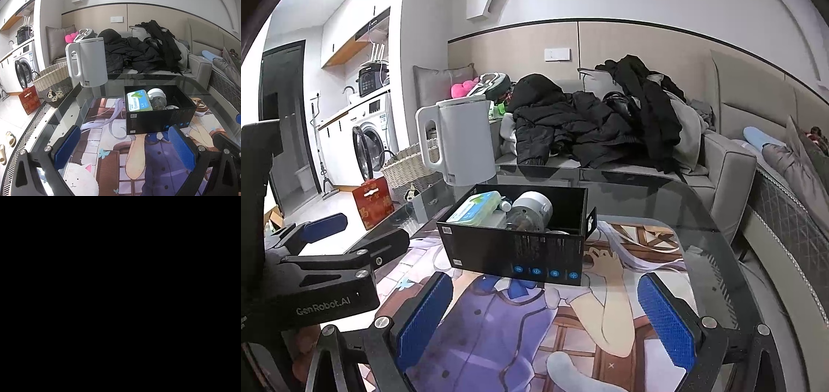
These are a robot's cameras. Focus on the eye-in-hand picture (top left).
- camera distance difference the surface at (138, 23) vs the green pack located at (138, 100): 920mm
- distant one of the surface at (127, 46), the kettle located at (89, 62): the surface at (127, 46)
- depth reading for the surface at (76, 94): 426mm
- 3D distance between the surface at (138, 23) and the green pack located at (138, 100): 1383mm
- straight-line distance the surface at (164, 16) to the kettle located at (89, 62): 1391mm
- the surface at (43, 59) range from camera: 957mm
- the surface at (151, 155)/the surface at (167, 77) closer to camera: the surface at (151, 155)
